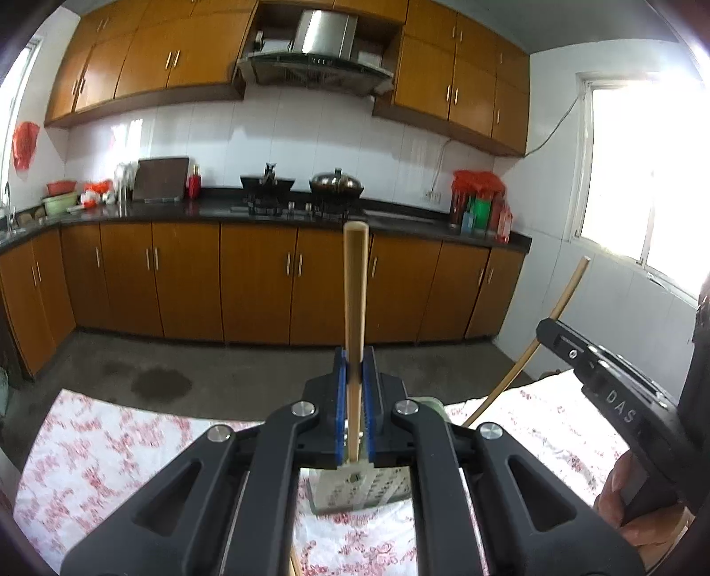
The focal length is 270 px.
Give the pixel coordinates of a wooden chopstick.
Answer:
(355, 310)

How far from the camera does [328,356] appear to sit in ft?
5.219

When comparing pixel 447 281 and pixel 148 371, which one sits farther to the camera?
pixel 447 281

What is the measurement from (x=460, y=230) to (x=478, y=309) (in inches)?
22.62

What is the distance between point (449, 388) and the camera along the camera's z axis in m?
1.415

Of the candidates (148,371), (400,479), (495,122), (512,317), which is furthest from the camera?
(512,317)

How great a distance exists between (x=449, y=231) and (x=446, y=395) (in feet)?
3.301

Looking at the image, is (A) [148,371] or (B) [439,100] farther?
(B) [439,100]

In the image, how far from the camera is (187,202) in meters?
1.393

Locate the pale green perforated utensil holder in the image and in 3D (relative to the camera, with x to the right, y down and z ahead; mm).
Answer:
(355,488), at (2, 189, 210)

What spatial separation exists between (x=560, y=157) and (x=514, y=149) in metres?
0.376

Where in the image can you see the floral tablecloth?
(89,452)

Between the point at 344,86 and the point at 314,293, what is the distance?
4.365 ft

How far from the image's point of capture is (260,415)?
1.084 meters

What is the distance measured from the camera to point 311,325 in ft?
4.945

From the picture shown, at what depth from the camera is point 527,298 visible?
1.680 meters

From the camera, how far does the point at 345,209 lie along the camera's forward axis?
1561 mm

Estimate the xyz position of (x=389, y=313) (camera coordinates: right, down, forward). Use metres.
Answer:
(0.215, 0.140, 1.601)

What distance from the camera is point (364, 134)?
1.687 m

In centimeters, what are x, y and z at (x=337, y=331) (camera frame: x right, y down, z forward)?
(-9.5, 24.4, 156.1)
